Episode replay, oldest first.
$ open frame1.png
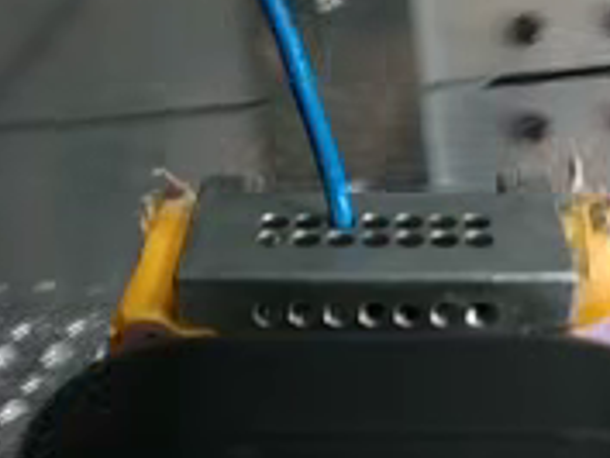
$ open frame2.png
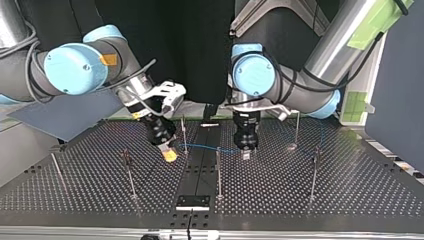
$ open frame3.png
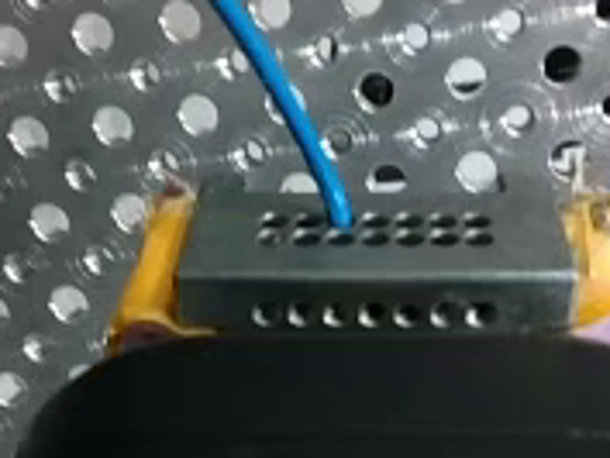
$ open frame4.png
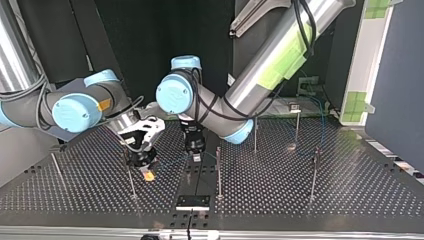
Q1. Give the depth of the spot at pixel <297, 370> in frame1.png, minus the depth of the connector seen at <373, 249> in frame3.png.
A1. -30 mm

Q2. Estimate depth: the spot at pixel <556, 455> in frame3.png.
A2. 74 mm

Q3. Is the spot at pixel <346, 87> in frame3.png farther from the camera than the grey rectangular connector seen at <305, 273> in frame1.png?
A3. yes

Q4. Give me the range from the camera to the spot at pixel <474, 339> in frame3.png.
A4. 88 mm

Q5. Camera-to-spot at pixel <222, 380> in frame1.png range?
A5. 83 mm

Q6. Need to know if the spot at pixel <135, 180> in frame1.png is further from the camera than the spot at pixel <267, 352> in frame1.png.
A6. yes

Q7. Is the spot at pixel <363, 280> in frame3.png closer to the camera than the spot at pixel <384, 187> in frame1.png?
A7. yes

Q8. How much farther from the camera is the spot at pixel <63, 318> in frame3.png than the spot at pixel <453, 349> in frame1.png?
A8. 166 mm

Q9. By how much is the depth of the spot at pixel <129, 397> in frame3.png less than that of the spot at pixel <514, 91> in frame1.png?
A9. 243 mm

